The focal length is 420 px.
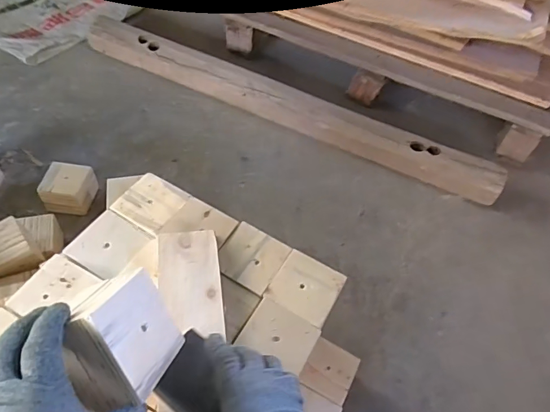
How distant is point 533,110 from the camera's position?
1.056m

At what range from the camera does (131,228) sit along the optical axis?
62.8cm

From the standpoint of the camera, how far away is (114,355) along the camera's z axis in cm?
34.1

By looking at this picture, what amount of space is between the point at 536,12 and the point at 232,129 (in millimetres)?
735

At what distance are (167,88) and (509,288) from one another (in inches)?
40.82

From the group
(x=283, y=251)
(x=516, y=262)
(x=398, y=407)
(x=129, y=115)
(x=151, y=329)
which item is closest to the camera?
(x=151, y=329)

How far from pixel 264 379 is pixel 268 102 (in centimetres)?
88.8

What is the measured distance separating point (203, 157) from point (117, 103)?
32.6 cm

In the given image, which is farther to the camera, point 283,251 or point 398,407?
point 398,407

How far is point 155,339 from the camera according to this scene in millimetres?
390

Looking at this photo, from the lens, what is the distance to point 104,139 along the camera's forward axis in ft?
3.685

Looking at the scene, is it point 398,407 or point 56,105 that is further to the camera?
point 56,105

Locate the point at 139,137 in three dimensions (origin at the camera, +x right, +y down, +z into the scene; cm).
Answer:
(-36.1, -18.2, 112.4)

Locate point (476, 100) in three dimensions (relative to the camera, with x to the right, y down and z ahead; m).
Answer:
(0.522, -0.272, 1.095)

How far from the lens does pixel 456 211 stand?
3.524ft

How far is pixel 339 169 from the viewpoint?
1.111 meters

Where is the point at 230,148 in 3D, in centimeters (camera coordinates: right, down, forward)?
(-11.9, -15.2, 112.2)

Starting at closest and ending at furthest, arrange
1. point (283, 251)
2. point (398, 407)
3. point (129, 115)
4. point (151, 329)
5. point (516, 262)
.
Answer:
point (151, 329)
point (283, 251)
point (398, 407)
point (516, 262)
point (129, 115)

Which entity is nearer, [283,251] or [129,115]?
[283,251]

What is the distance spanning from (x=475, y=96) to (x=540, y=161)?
34.2 cm

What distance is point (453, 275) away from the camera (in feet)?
3.208

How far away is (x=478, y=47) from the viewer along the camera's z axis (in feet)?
3.213

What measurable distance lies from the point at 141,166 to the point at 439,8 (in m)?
0.775
